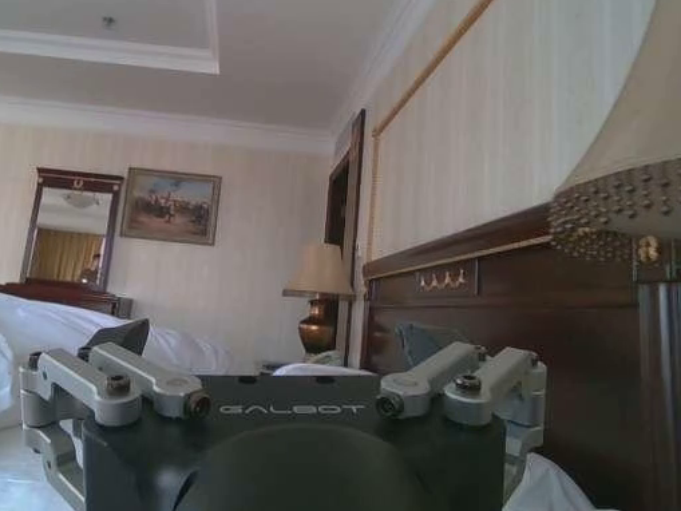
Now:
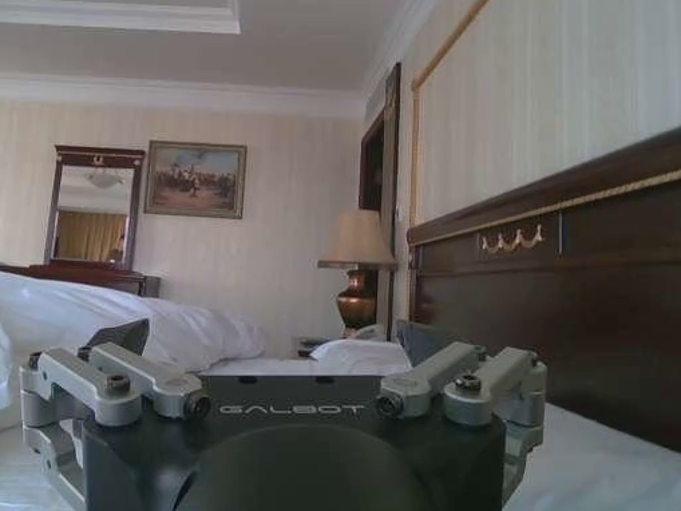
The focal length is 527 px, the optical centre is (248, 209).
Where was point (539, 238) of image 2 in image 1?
[461, 281]
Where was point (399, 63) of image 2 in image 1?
[364, 109]
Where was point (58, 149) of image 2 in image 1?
[39, 171]
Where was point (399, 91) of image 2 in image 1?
[363, 135]
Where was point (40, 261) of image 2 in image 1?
[16, 279]
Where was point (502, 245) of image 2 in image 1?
[436, 284]
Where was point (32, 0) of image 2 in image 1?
[24, 33]
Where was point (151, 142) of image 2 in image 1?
[130, 168]
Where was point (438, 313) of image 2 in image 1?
[389, 342]
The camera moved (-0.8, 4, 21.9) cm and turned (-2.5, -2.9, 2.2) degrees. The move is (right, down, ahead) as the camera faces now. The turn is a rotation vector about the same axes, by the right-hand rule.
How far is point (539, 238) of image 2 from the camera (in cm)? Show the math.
In image 1: (461, 281)
Lens distortion: small
Corrected for the turn = (461, 281) rotated by (2.5, 2.9, -2.2) degrees = (494, 250)
Disparity in x = 494 - 539 = -45 px
Pixels from centre = 494 - 248 = 246 px
Depth = (focal length × move right - pixels from centre × move ahead) / disparity = (527 × (-0.8) - 246 × 21.9) / (-45) = (-421.6 - 5387.4) / (-45) = -5809 / (-45) = 129.1 cm
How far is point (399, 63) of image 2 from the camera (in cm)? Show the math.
In image 1: (364, 109)
Lens distortion: small
Corrected for the turn = (364, 109) rotated by (2.5, 2.9, -2.2) degrees = (389, 79)
Disparity in y = 79 - 63 = 16 px
Pixels from centre = 79 - 209 = -130 px
Depth = (focal length × move down - pixels from centre × move ahead) / disparity = (527 × 4 - (-130) × 21.9) / 16 = (2108 - (-2847)) / 16 = 4955 / 16 = 309.7 cm
